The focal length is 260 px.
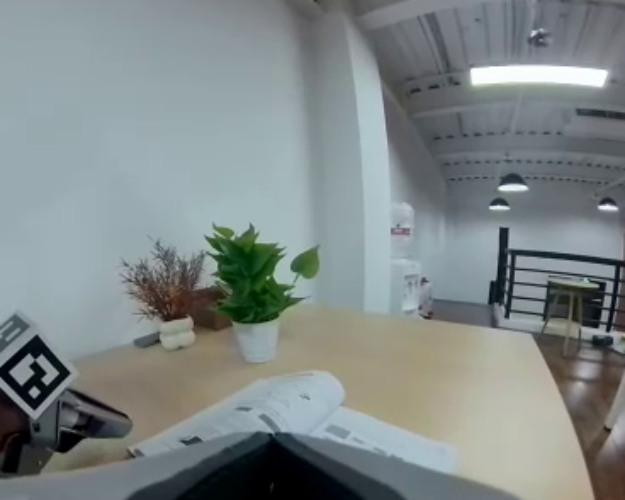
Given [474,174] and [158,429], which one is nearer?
[158,429]

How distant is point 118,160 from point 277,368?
757 millimetres

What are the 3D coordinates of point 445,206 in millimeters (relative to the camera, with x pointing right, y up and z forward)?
(3006, 1047, 5694)

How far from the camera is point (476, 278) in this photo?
5.330 m

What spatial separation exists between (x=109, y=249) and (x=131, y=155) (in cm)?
30.4

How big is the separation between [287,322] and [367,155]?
1178 millimetres

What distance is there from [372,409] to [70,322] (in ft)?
2.546

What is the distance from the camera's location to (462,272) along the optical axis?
545.8 cm

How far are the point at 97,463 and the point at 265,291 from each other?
0.409 m

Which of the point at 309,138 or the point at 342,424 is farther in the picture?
the point at 309,138

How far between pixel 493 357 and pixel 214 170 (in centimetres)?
106.8

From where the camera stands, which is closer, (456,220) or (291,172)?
(291,172)

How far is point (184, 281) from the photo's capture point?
58.0cm

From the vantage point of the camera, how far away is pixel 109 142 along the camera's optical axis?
62.7 cm

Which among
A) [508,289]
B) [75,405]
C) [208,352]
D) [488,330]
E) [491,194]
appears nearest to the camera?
[75,405]

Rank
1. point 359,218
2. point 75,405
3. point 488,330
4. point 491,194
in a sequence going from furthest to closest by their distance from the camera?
point 491,194 → point 359,218 → point 488,330 → point 75,405

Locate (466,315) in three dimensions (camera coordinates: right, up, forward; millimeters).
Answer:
(2501, -950, 3800)

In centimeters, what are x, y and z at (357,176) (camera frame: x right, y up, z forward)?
(26.1, 42.8, 150.6)

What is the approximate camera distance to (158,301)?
56.4 cm

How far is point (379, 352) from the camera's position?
55.7cm

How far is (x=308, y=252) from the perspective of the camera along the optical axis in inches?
21.24

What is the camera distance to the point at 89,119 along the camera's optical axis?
0.572 meters

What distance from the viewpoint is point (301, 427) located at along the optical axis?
25.2cm
